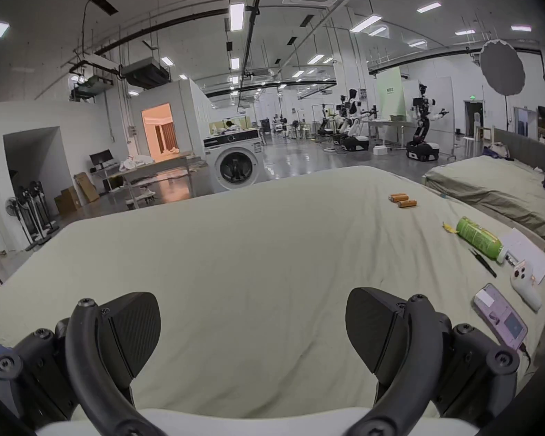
Q: the camera and the spot at pixel column 93, row 280 more than 3 feet apart? Answer in JSON.
A: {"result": false}
Q: Which one is closer to the lens, the spot at pixel column 340, row 152 or the spot at pixel column 182, row 237, in this image? Answer in JSON.
A: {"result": "spot at pixel column 182, row 237"}
Q: i need the depth for the spot at pixel column 210, row 126
Use feet. No need to be exact. Answer in JSON.
A: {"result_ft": 23}
Q: i need the depth for the spot at pixel column 195, row 56
Use feet. No need to be exact. Answer in JSON.
A: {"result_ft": 19}
Q: Camera distance of the spot at pixel column 134, row 91 (feet)? No need to be exact. Answer in JSON.
A: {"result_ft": 16}
Q: For this image, is the spot at pixel column 267, row 276 less than 0.6 feet away from the camera? Answer in JSON.
A: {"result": false}
